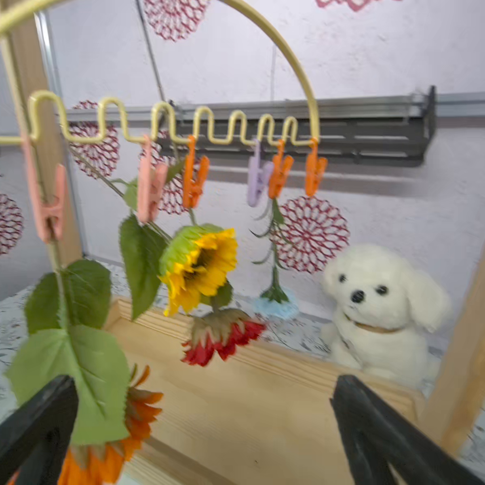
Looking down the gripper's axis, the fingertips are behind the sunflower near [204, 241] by 14.6 centimetres.
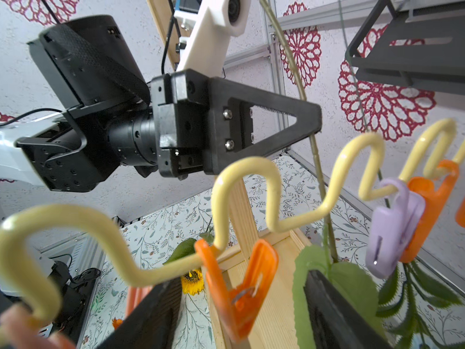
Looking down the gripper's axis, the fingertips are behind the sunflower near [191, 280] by 23.9 centimetres.
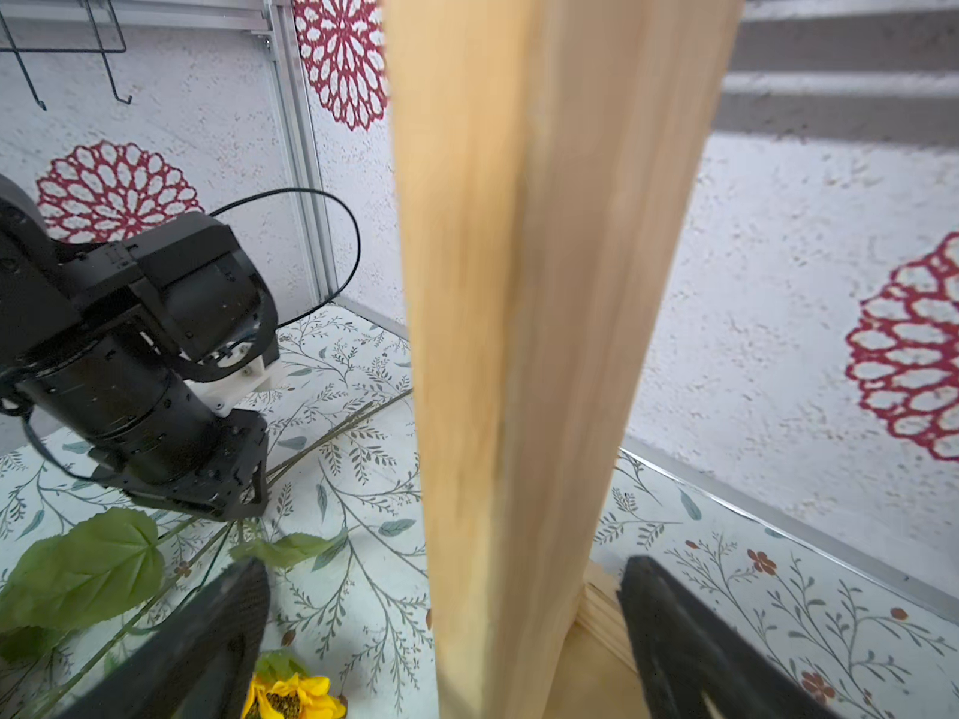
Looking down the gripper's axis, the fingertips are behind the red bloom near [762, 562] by 15.1 centimetres.
